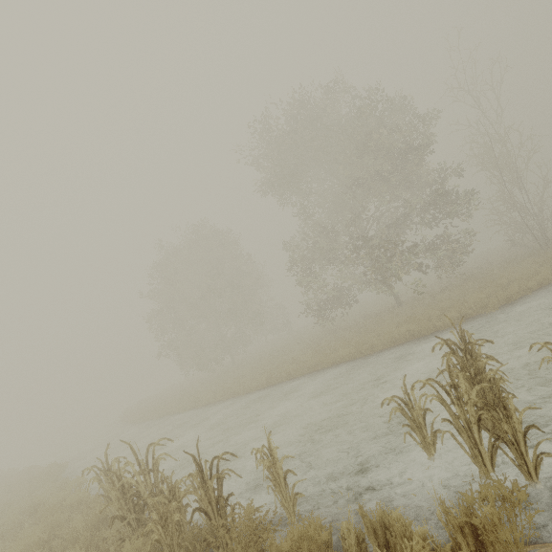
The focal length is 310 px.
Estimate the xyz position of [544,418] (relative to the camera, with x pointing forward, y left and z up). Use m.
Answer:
(5.04, -4.51, -2.40)

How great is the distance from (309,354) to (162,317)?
16986 millimetres

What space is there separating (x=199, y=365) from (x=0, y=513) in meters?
16.1

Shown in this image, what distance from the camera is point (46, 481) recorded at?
45.4ft

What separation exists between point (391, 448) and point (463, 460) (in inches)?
57.6

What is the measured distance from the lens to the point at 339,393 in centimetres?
1075

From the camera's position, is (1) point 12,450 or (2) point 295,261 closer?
(2) point 295,261

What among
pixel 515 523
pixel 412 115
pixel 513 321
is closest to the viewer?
pixel 515 523

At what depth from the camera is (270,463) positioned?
4881 mm

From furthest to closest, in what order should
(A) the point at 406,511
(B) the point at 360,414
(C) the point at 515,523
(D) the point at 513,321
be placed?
(D) the point at 513,321 → (B) the point at 360,414 → (A) the point at 406,511 → (C) the point at 515,523

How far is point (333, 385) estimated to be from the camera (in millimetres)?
11985

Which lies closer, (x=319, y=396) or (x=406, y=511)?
(x=406, y=511)

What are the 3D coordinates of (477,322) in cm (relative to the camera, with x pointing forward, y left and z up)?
(1178, -783, -184)

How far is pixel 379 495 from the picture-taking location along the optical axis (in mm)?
4767

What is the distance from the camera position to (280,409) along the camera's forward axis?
11776mm

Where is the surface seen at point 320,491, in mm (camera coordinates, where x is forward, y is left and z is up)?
(5528, -815, -3995)

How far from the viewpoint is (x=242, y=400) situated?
52.7 feet

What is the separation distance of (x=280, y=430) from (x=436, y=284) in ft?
75.2

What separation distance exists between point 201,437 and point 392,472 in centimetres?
964

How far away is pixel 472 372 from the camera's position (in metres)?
4.95

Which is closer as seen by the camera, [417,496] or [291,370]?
[417,496]

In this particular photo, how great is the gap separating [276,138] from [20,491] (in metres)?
23.7

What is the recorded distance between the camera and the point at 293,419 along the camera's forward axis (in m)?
10.2
